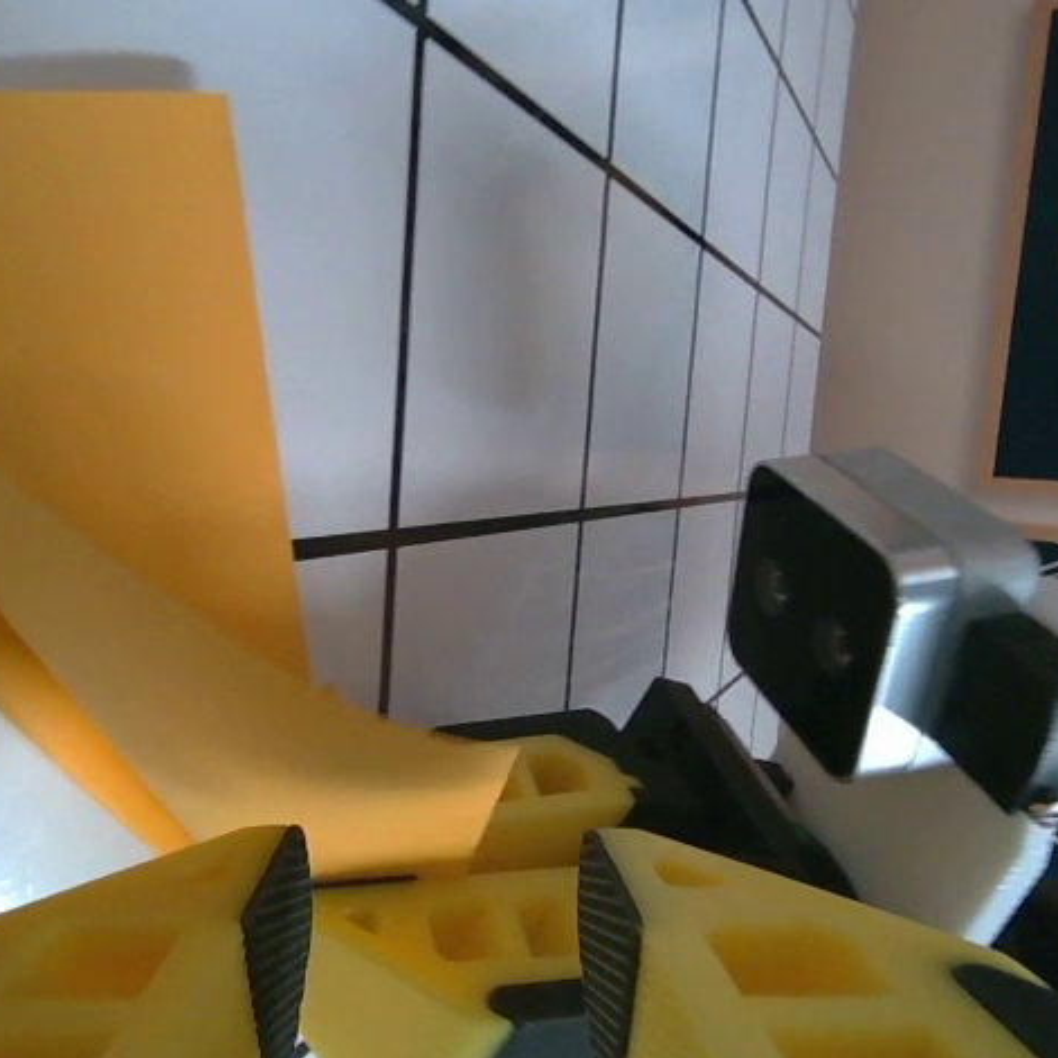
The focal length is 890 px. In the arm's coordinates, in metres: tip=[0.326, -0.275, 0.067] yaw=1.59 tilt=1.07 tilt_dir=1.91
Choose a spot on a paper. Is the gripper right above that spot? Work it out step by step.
Paper: pixel (34, 430)
Going straight down, the gripper lands at: (110, 764)
Error right in the image ≈ -0.004 m
Error up in the image ≈ 0.044 m
Image right, in the arm's axes = (cos(yaw), sin(yaw)) = (cos(1.59), sin(1.59)) = (-0.019, 1.000)
Image up, in the arm's axes = (-sin(yaw), cos(yaw)) = (-1.000, -0.019)
Move = error right × image right + error up × image up = -0.004 × (-0.019, 1.000) + 0.044 × (-1.000, -0.019) = (-0.044, -0.005) m
Target = tip + move = (0.326, -0.275) + (-0.044, -0.005) = (0.282, -0.280) m
Length of the move = √((-0.044)² + (-0.005)²) = 0.044 m
Lined up (within 0.02 m)? 0.044 ≥ 0.02, so no
